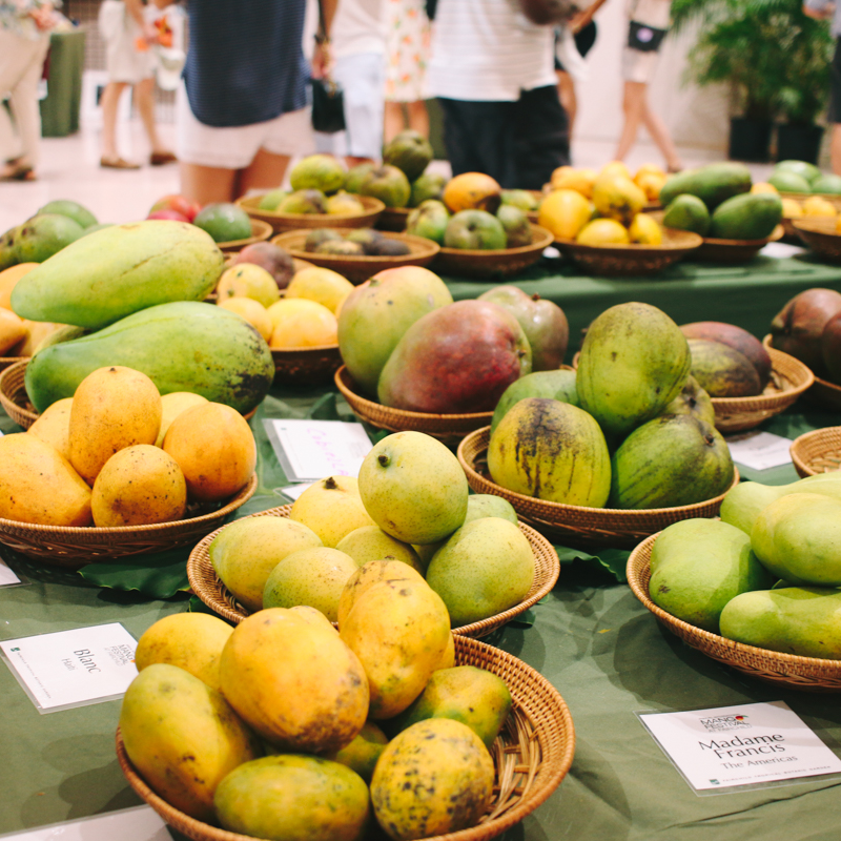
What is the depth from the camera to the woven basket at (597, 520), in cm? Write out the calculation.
Edges: (456, 454), (724, 493)
Physical size across the view ≈ 32.2 cm
Size in the image = √((724 - 456)² + (493 - 454)²) = 271 px
Focal length ≈ 890 px
Depth = focal length × physical size / size in the image = 890 × 32.2 / 271 = 105.7 cm
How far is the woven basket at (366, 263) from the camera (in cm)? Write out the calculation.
Edges: (272, 241), (440, 247)
Physical size across the view ≈ 37.2 cm
Size in the image = √((440 - 272)² + (247 - 241)²) = 168 px
Depth = focal length × physical size / size in the image = 890 × 37.2 / 168 = 197.1 cm
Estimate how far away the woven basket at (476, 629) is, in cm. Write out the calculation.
Edges: (186, 559), (554, 583)
Physical size across the view ≈ 36.0 cm
Size in the image = √((554 - 186)² + (583 - 559)²) = 369 px
Depth = focal length × physical size / size in the image = 890 × 36.0 / 369 = 86.8 cm
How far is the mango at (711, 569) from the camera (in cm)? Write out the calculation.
Edges: (660, 607), (745, 533)
Physical size across the view ≈ 11.2 cm
Size in the image = √((745 - 660)² + (607 - 533)²) = 113 px
Depth = focal length × physical size / size in the image = 890 × 11.2 / 113 = 88.2 cm
